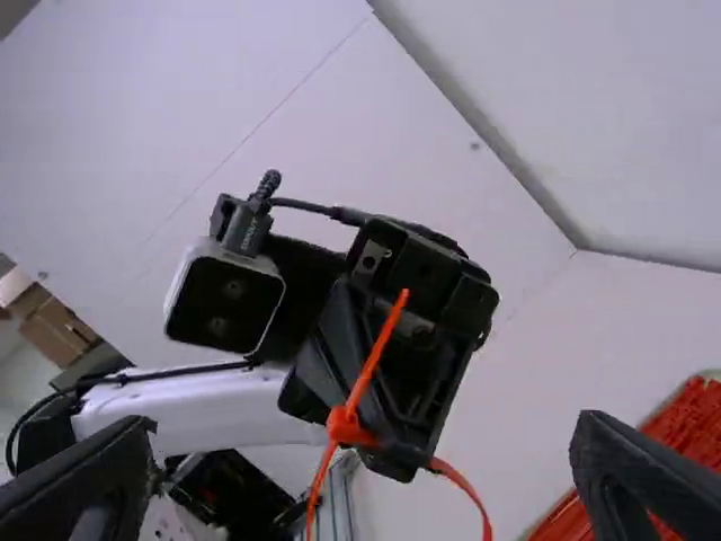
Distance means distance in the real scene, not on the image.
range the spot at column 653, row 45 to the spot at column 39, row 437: 0.627m
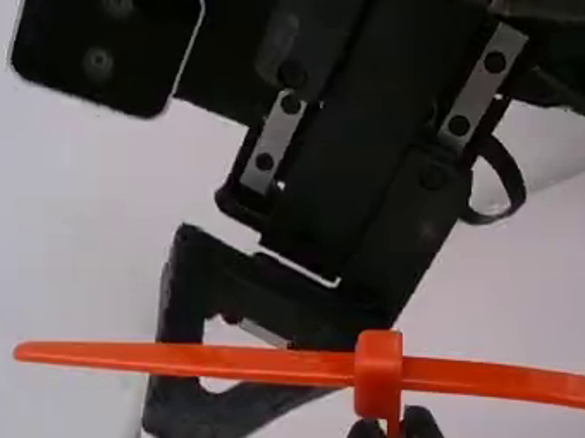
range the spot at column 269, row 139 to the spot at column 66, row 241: 0.757m
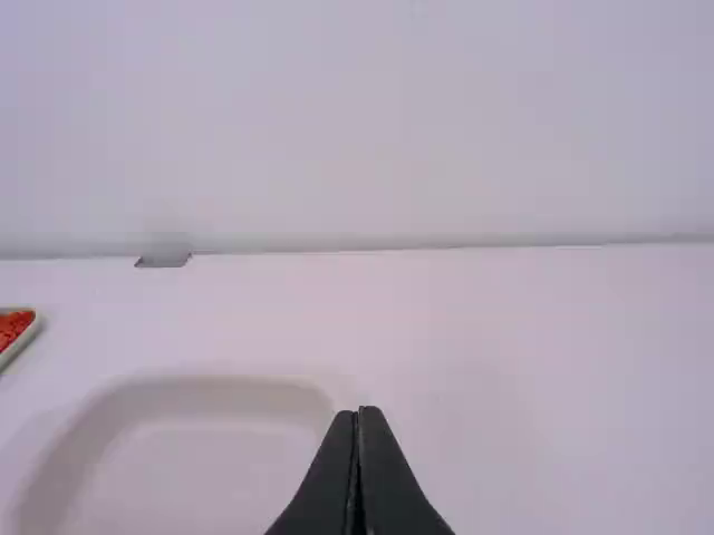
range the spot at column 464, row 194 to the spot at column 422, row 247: 0.091m
